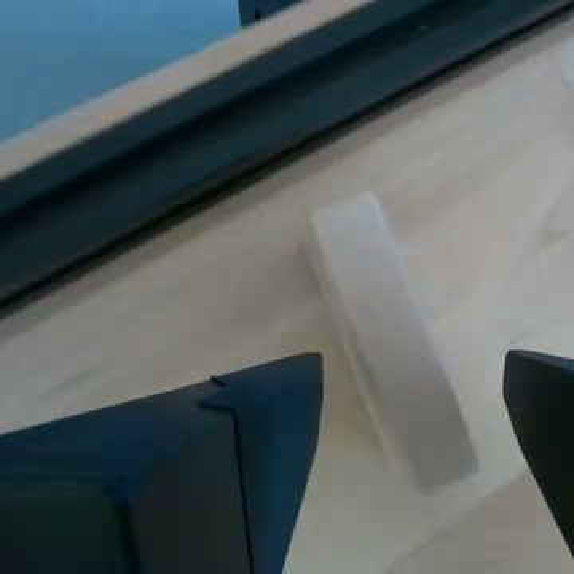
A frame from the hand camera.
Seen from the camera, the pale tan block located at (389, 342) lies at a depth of 12.5 centimetres.
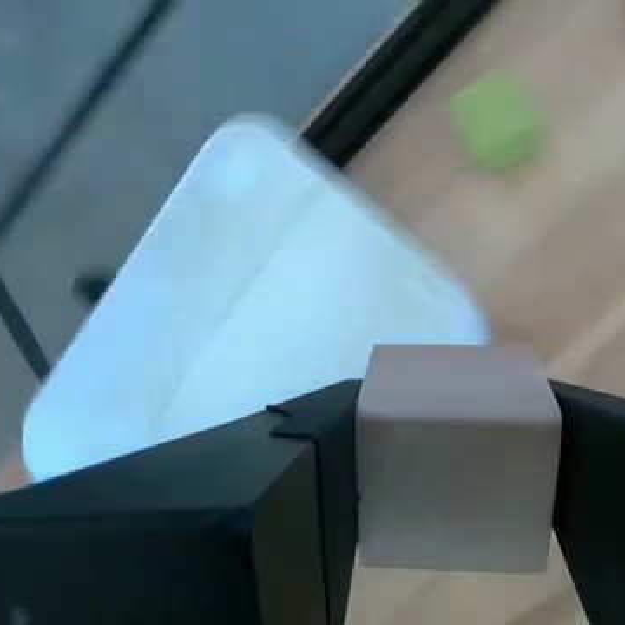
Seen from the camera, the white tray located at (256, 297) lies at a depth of 31.4 centimetres.
